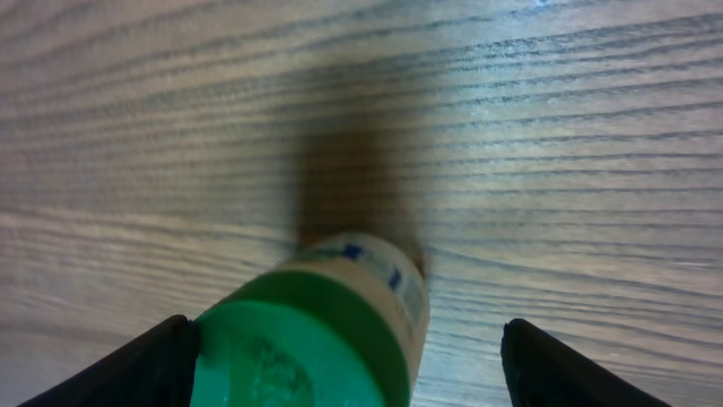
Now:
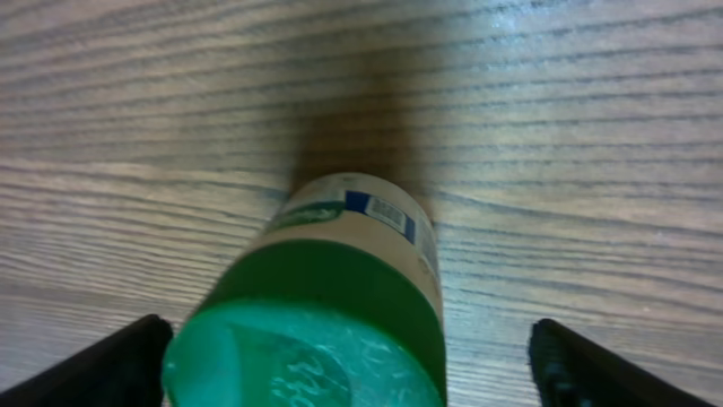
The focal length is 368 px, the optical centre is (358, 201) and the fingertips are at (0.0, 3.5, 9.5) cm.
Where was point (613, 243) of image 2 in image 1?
[581, 294]
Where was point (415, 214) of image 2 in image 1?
[403, 265]
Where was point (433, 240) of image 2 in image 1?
[420, 289]
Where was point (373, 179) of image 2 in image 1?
[370, 236]
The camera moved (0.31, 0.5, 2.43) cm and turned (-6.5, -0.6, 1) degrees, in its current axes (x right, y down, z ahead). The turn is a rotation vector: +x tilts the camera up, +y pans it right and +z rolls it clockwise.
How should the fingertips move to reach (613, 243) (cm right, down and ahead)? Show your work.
Match in image 1: (581, 294)
Lens distortion: small
With the camera's turn undone = (581, 294) rotated by (6.5, 0.6, -1) degrees = (583, 247)
Parallax in x = 583 - 613 = -30 px
Pixels from centre = 583 - 358 = 225 px
Depth = (focal length * move right - pixels from centre * move ahead) / parallax = (368 * 0.31 - 225 * 2.43) / (-30) = (114.08 - 546.75) / (-30) = -432.67 / (-30) = 14.4 cm
Right of the camera = (x - centre x) * depth / focal length = (613 - 358) * 14.4 / 368 = 10.0 cm
Down from the camera = (y - centre y) * depth / focal length = (243 - 201) * 14.4 / 368 = 1.6 cm
Offset = (right, down, depth) - fingertips = (10.0, 1.6, 14.4) - (0.0, 3.5, 9.5) = (10.0, -1.9, 4.9) cm
Between the fingers? no
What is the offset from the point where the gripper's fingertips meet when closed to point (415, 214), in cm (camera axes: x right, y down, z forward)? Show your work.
Match in image 1: (403, 265)
Lens distortion: small
With the camera's turn undone = (403, 265) rotated by (6.5, 0.6, -1) degrees = (407, 222)
Parallax in x = 407 - 415 = -8 px, too small to triangulate
Depth: about 13.0 cm
Right of the camera = (x - centre x) * depth / focal length = (415 - 358) * 13.0 / 368 = 2.0 cm
Down from the camera = (y - centre y) * depth / focal length = (214 - 201) * 13.0 / 368 = 0.5 cm
Offset = (right, down, depth) - fingertips = (2.0, 0.5, 13.0) - (0.0, 3.5, 9.5) = (2.0, -3.0, 3.5) cm
Between the fingers? no
